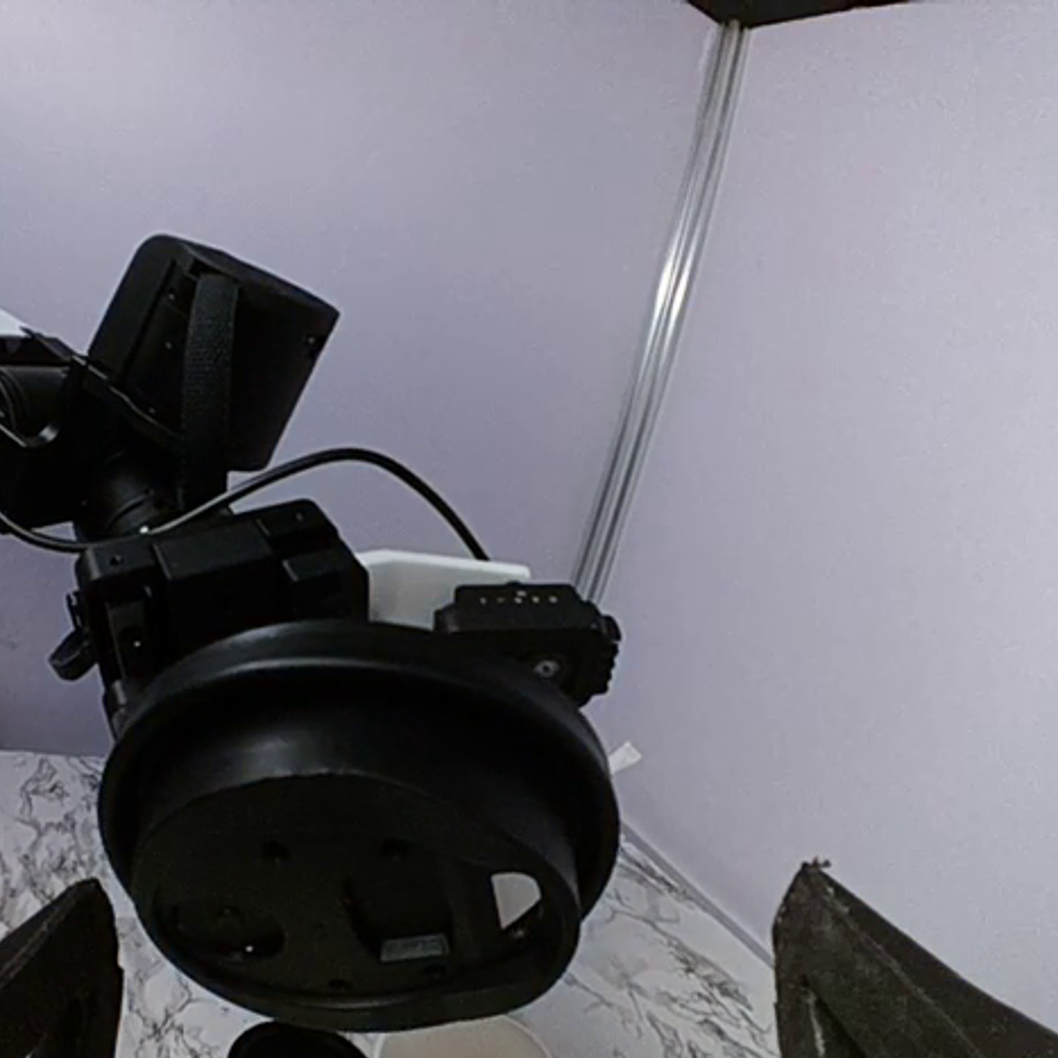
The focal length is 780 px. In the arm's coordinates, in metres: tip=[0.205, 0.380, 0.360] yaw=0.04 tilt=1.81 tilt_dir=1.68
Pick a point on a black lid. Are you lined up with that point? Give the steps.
Black lid: at (275, 1054)
Where the gripper would land if it went straight down: (450, 933)
Offset right in the picture ≈ -0.017 m
Offset up in the picture ≈ 0.245 m, ignoring height (the point only appears below the landing spot because of the viewpoint)
Picture right, in the arm's axes = (cos(yaw), sin(yaw)) = (cos(0.04), sin(0.04)) = (0.999, 0.040)
Picture up, in the arm's axes = (-sin(yaw), cos(yaw)) = (-0.040, 0.999)
Move = offset right · picture right + offset up · picture up = -0.017 · (0.999, 0.040) + 0.245 · (-0.040, 0.999) = (-0.027, 0.244) m
Target = tip + move = (0.205, 0.380) + (-0.027, 0.244) = (0.178, 0.624) m
Distance to move = √((-0.027)² + 0.244²) = 0.245 m
Lined up (within 0.02 m)? 0.245 ≥ 0.02, so no
